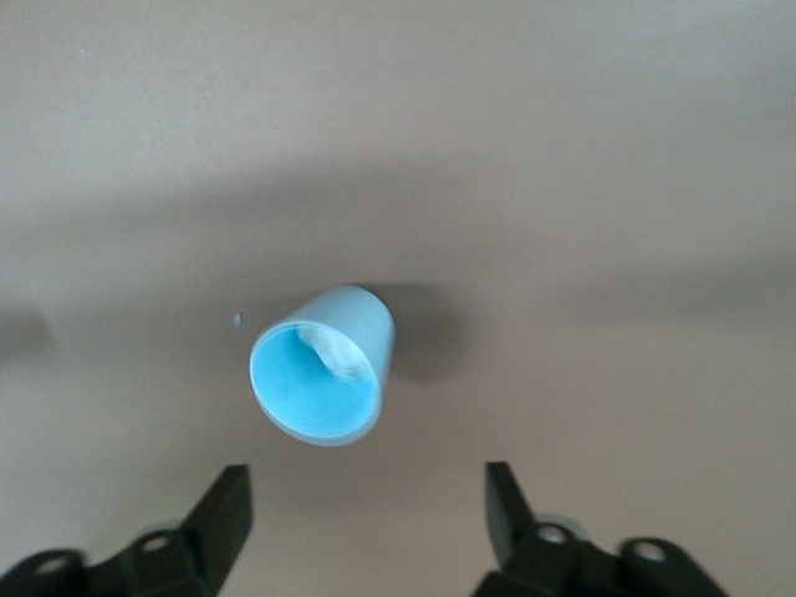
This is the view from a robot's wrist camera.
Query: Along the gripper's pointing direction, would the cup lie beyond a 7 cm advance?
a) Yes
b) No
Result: a
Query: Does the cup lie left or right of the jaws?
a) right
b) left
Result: b
